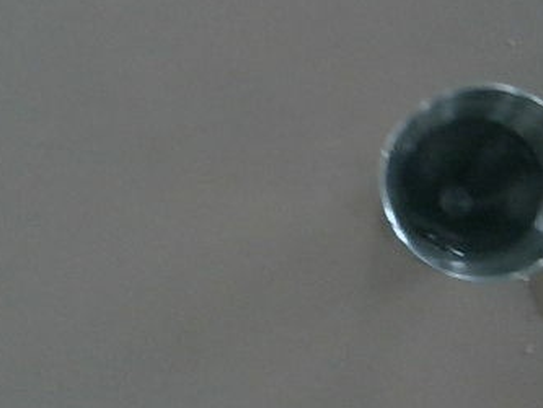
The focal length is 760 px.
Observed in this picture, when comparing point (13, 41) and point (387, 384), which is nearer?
point (387, 384)

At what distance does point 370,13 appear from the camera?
0.307 metres

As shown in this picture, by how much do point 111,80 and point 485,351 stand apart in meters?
0.186

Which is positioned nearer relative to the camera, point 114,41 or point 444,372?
point 444,372

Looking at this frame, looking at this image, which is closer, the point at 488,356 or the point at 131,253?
the point at 488,356

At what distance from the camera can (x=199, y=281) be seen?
0.309 m

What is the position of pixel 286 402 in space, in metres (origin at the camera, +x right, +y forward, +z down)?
(0.006, 0.301, 0.077)

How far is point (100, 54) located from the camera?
32.0 cm

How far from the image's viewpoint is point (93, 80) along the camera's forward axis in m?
0.320

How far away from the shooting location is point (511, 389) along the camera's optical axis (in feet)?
0.954

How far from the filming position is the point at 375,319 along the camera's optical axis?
0.299 meters

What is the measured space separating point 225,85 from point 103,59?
5.4 cm

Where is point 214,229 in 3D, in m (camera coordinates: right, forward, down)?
(-0.023, 0.309, 0.010)

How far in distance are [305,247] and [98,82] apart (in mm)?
111

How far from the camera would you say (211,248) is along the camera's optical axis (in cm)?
30.9

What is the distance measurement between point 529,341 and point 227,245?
0.123 metres

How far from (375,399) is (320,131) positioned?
4.21 inches

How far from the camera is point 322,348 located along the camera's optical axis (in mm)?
301

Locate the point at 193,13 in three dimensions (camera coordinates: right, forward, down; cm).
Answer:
(-3.3, 31.6, -8.0)

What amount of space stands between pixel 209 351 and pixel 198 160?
0.077 metres

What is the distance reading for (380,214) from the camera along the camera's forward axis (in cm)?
30.1
